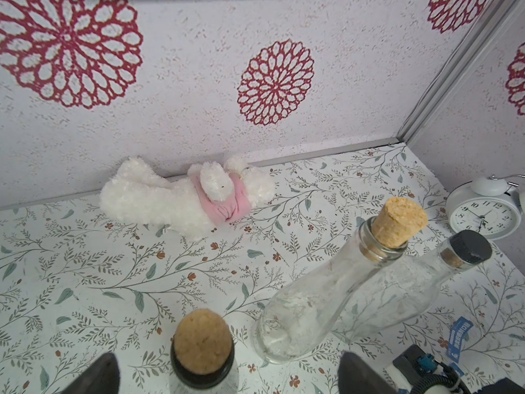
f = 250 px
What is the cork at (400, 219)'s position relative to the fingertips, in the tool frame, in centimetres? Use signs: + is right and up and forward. [+9.1, +2.8, +6.0]
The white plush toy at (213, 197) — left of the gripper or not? Yes.
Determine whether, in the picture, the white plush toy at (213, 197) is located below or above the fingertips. Above.
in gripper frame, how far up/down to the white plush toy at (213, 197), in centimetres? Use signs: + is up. -6.2
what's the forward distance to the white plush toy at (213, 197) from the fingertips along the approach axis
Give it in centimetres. 31.4
